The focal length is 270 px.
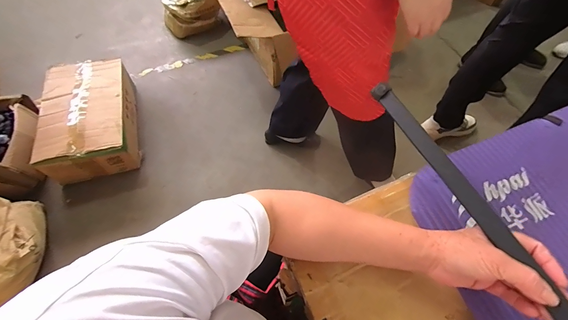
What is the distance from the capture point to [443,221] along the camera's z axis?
0.35 m

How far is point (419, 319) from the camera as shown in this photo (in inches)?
12.14

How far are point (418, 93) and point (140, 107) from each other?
4.607 ft

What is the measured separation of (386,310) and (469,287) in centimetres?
9.4

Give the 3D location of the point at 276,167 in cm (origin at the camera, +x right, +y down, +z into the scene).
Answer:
(-3.2, 3.2, 118.0)

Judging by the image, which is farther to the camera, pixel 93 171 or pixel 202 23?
pixel 202 23

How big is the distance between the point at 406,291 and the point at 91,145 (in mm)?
1115

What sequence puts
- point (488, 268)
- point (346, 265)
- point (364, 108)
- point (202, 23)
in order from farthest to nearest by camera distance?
point (202, 23) → point (364, 108) → point (346, 265) → point (488, 268)

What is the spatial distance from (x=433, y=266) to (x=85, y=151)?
112.2cm

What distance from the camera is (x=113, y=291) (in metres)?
0.17

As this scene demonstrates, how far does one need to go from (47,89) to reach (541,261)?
1538mm

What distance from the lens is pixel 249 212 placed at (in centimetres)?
29.1

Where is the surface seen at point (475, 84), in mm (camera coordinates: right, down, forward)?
(681, -270, 976)

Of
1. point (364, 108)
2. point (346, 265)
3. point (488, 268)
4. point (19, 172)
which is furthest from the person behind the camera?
point (19, 172)

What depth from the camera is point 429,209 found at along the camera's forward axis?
358 mm

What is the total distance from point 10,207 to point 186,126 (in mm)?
669

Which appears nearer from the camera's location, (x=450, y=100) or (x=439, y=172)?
(x=439, y=172)

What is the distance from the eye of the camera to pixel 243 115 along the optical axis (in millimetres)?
1256

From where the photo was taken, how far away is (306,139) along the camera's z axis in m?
1.18

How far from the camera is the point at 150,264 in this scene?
0.20 metres

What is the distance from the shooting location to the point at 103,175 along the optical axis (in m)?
1.08

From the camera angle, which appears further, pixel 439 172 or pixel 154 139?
pixel 154 139

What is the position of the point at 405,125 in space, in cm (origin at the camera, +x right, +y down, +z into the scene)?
(14.8, -4.2, 33.5)
